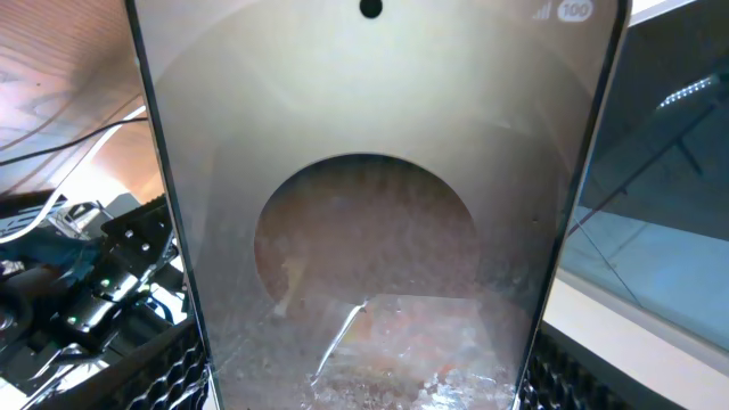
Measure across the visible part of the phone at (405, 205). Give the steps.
True size ≈ 8.2 cm
Edges: (170, 205), (572, 205)
Size in pixels = 572 - 170 = 402 px
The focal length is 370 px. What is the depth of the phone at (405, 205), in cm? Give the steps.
Distance from the camera = focal length × true size / size in pixels = 370 × 8.2 / 402 = 7.5 cm
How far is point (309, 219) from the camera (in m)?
0.08
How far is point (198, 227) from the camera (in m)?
0.08
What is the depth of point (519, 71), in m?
0.07
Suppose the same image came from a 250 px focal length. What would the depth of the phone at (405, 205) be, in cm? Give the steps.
Distance from the camera = focal length × true size / size in pixels = 250 × 8.2 / 402 = 5.1 cm
